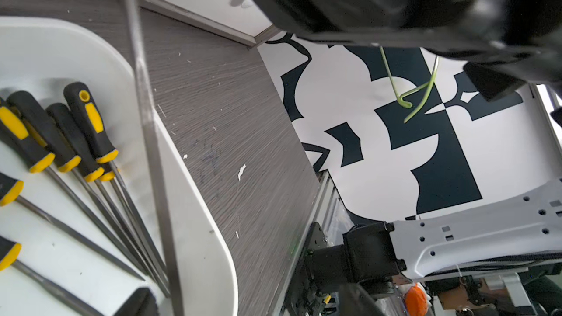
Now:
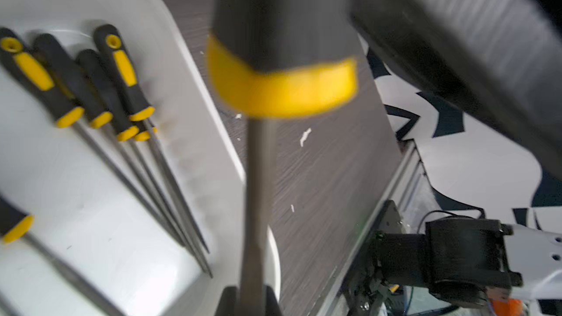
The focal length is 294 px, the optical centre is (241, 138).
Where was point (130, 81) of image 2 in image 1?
[98, 128]
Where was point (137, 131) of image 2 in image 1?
[103, 172]
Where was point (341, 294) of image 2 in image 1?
[285, 308]
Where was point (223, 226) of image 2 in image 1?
[183, 250]
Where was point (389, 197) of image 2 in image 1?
[314, 219]
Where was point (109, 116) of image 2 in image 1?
[78, 159]
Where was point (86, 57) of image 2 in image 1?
[57, 109]
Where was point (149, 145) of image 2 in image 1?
[113, 184]
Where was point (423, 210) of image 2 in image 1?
[342, 229]
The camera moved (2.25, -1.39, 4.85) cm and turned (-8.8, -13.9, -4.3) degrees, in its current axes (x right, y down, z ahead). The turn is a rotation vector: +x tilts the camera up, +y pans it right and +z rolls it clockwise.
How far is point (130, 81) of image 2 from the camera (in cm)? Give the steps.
In image 1: (98, 128)
Lens distortion: small
With the camera's turn undone = (98, 128) rotated by (8.8, 13.9, 4.3) degrees = (179, 77)
Shift in x = 179 - 130 = 49 px
Pixels from centre = 179 - 241 = -62 px
Depth = (focal length · move right - pixels from centre · move ahead) / shift = (294 · 2.25 - (-62) · 4.85) / 49 = (661.5 - (-300.7)) / 49 = 962.2 / 49 = 19.6 cm
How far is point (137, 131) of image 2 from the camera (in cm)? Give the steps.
In image 1: (103, 172)
Lens distortion: small
With the camera's turn undone = (103, 172) rotated by (8.8, 13.9, 4.3) degrees = (183, 119)
Shift in x = 183 - 137 = 46 px
Pixels from centre = 183 - 241 = -58 px
Depth = (focal length · move right - pixels from centre · move ahead) / shift = (294 · 2.25 - (-58) · 4.85) / 46 = (661.5 - (-281.3)) / 46 = 942.8 / 46 = 20.5 cm
